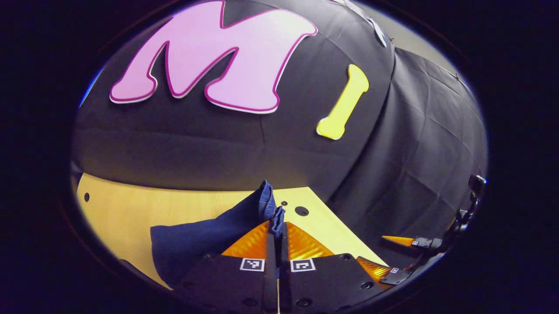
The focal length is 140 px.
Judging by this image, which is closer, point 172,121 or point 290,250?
point 290,250

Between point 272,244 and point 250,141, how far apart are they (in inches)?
9.33

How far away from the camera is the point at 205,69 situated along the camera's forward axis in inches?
5.54

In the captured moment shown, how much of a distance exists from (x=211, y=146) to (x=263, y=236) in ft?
0.73

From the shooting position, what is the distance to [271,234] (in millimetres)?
106

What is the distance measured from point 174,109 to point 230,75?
4.35 inches

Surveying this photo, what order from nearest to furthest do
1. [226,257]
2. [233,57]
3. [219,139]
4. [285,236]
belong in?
[226,257] < [285,236] < [233,57] < [219,139]

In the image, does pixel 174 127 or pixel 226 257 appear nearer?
pixel 226 257

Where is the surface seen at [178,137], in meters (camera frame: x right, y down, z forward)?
(-0.186, -0.047, 0.209)

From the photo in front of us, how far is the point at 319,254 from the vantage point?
0.235 ft

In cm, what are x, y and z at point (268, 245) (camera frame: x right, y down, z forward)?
(-0.7, 7.6, 8.9)

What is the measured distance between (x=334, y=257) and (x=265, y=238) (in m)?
0.06

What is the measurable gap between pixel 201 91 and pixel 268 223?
227 millimetres

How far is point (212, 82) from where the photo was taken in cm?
16.3

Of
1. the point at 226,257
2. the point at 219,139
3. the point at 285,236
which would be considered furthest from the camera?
the point at 219,139

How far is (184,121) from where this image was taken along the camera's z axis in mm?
195

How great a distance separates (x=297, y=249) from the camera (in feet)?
0.27

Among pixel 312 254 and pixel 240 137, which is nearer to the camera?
pixel 312 254

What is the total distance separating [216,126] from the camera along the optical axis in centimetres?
23.0

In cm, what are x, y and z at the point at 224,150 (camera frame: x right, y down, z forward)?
(-11.4, -2.1, 27.8)

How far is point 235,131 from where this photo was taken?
25.5cm

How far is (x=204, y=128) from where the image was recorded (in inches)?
8.77

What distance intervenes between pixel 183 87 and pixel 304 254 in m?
0.26
